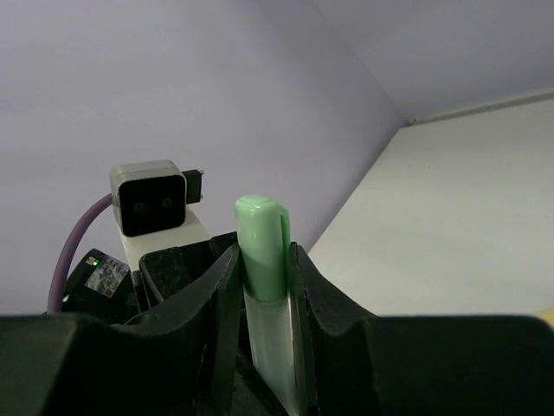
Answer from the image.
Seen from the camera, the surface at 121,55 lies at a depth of 23.5 in.
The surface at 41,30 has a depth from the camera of 21.5 in.
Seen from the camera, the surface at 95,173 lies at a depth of 23.7 in.
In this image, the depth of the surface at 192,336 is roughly 2.6 in.
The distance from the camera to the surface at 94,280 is 9.6 in.
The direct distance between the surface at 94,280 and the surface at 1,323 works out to 9.3 in.
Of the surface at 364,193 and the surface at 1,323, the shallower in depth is the surface at 1,323.
